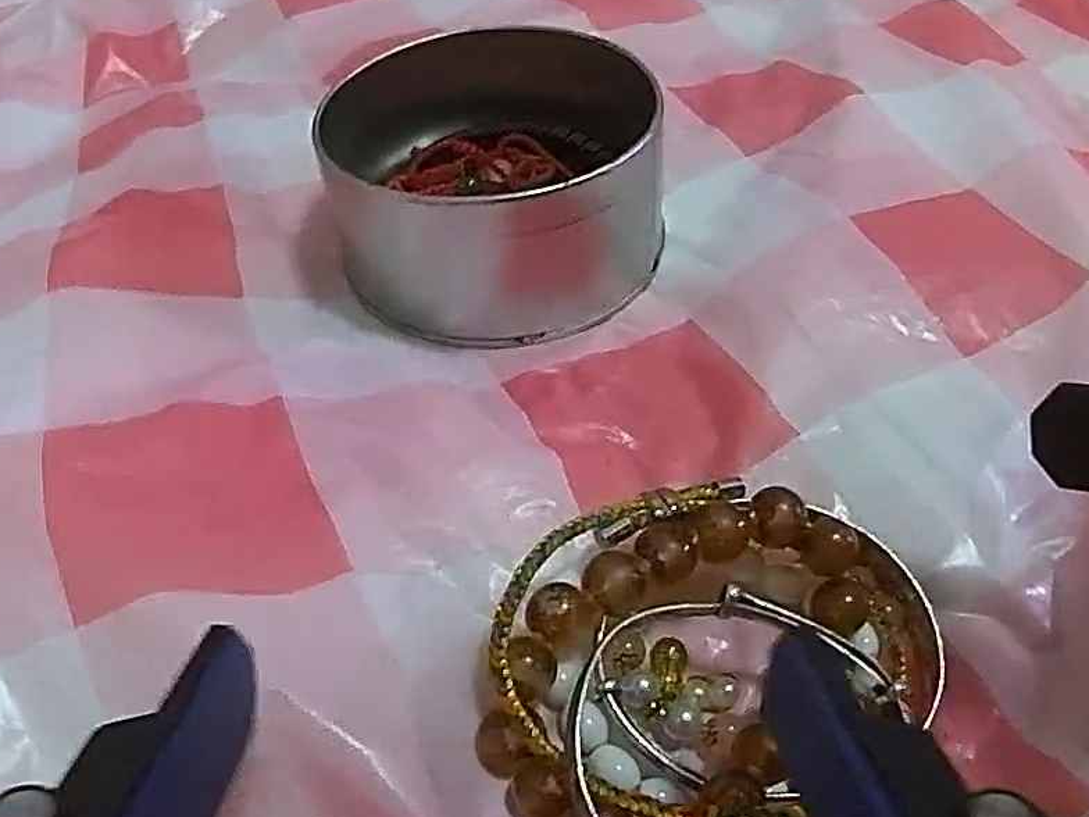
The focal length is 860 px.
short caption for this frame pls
Bracelets and a tin on checkered cloth
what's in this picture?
A gripper's two dark fingers are over a red and white checked tablecloth, with a pile of beaded and metal bracelets near the right finger and an open silver tin holding red cords behind.
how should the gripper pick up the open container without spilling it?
grip the rim, keep it upright
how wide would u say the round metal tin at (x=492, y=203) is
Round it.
9 cm
